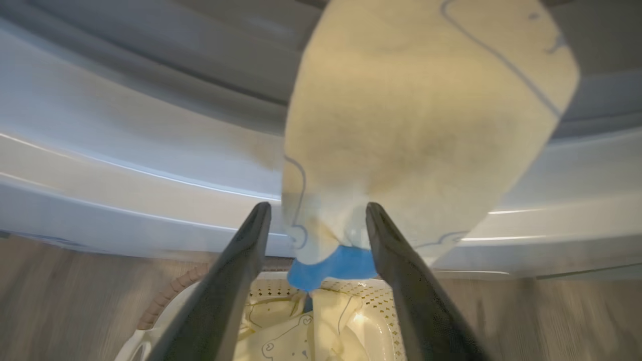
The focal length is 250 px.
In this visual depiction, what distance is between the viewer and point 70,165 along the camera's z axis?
108 millimetres

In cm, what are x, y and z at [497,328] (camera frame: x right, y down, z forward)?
(27.8, 24.0, 36.9)

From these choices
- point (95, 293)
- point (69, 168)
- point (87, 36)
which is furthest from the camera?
point (95, 293)

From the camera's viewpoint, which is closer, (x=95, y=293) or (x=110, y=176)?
(x=110, y=176)

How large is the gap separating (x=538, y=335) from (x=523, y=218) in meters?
0.42

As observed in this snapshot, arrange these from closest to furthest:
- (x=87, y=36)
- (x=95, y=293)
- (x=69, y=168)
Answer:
(x=87, y=36) → (x=69, y=168) → (x=95, y=293)

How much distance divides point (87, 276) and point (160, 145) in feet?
1.12

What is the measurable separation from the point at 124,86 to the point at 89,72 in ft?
0.03

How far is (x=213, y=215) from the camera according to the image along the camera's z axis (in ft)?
0.46

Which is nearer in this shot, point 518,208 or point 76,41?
point 76,41

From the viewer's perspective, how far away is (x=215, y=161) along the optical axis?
0.12m

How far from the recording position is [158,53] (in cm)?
6.8

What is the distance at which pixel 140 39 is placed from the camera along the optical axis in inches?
2.53

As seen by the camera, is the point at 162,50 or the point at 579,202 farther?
the point at 579,202

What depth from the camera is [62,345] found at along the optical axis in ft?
0.89

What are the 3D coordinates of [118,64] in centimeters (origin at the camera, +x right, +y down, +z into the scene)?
(-6.1, -3.3, 7.1)

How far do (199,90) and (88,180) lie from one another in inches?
3.28

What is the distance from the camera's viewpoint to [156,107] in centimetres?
8.7

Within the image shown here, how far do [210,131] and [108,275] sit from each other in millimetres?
353

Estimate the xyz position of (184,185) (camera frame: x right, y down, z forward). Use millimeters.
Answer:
(-74, 6, 132)

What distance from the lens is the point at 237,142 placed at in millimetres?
104

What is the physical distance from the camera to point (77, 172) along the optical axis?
10.9 cm

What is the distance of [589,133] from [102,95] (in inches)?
6.87
